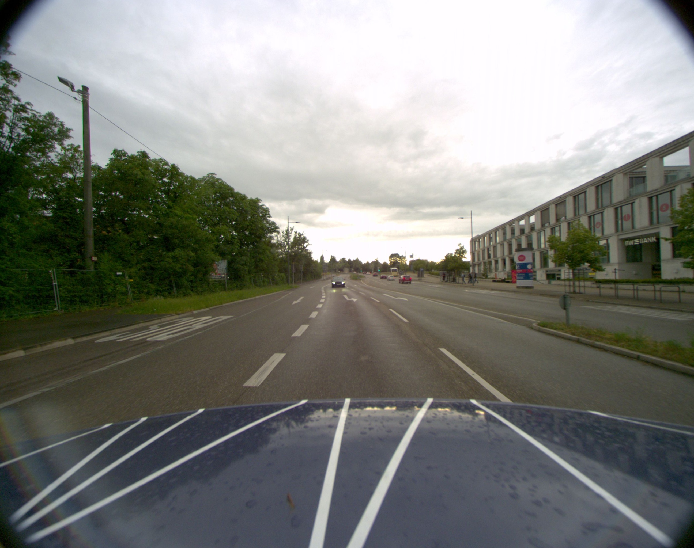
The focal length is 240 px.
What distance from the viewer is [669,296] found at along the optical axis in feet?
51.7

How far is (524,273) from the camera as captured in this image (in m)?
24.4

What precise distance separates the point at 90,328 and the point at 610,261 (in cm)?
5083

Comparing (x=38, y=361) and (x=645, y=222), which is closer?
(x=38, y=361)

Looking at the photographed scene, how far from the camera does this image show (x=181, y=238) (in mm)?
18795

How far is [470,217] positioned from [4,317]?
39142 mm

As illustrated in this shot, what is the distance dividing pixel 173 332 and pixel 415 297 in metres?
13.9

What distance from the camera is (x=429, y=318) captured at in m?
8.95

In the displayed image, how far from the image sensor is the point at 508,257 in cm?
6110

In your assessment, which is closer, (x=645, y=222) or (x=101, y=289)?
(x=101, y=289)

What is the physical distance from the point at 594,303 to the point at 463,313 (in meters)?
10.7

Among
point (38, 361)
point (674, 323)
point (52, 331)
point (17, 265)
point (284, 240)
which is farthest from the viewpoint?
point (284, 240)

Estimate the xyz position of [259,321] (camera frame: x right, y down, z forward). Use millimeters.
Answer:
(-3501, 1746, 9571)

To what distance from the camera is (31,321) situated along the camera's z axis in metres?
9.59

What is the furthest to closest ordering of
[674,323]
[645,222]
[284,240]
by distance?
[284,240] → [645,222] → [674,323]

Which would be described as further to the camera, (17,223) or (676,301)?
(676,301)

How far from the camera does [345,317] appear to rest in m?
9.63

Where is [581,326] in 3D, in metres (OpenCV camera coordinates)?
(7.78, 1.66, 8.13)

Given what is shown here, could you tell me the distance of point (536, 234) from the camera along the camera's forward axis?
1945 inches

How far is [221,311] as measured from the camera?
43.5 ft

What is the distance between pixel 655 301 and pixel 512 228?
197 feet

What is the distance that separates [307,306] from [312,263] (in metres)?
54.7

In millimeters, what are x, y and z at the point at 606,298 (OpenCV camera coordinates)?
(16323, 1386, 15395)
